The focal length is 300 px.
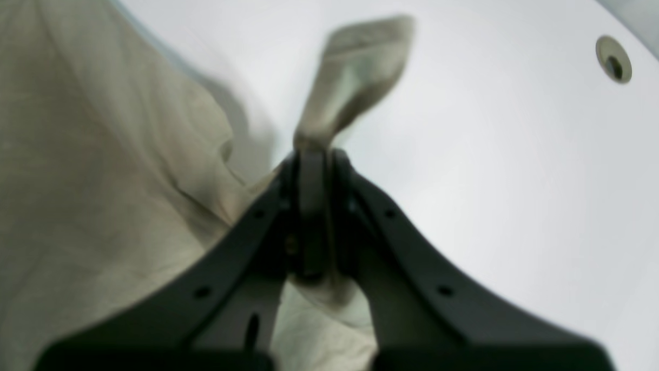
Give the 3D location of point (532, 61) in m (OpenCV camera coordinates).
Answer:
(0.216, -0.132, 0.318)

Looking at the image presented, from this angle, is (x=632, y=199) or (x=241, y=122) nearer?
(x=241, y=122)

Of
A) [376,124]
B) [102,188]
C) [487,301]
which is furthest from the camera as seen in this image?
[376,124]

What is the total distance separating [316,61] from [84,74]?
0.540 ft

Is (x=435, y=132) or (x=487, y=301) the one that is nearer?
(x=487, y=301)

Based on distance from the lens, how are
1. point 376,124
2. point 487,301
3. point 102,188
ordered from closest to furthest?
1. point 487,301
2. point 102,188
3. point 376,124

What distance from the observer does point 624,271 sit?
0.304 meters

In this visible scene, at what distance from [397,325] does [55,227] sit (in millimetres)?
202

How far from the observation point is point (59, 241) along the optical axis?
0.549 feet

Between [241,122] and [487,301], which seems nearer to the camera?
[487,301]

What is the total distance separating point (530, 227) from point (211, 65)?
12.50 inches

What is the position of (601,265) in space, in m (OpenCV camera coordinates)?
(0.272, 0.080, 0.297)

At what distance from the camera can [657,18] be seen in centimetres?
39.2

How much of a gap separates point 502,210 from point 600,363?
271mm

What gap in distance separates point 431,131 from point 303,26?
14.7cm

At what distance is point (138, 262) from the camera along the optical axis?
0.174 meters

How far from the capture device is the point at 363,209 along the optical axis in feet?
0.288

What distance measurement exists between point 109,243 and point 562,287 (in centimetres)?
37.3

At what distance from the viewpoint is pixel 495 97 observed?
11.72 inches

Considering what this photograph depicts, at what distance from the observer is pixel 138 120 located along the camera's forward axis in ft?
0.599

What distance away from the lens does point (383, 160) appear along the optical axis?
25.6cm

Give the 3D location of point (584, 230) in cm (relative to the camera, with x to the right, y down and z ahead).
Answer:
(25.5, 4.5, 29.9)

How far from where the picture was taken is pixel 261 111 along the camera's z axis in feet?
0.773
